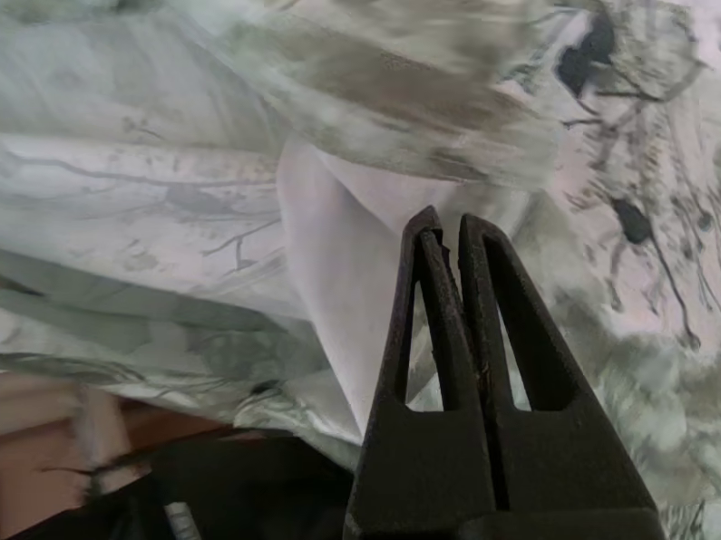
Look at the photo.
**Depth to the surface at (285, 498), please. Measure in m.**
0.397 m from the camera.

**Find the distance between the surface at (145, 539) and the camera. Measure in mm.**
It's 330 mm away.

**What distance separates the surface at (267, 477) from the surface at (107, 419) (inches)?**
Somewhere around 39.7 in.

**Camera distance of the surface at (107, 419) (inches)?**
That's 50.3 in.

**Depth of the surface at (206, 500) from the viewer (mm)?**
Somewhere near 363 mm.

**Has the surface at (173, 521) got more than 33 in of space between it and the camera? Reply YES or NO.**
NO

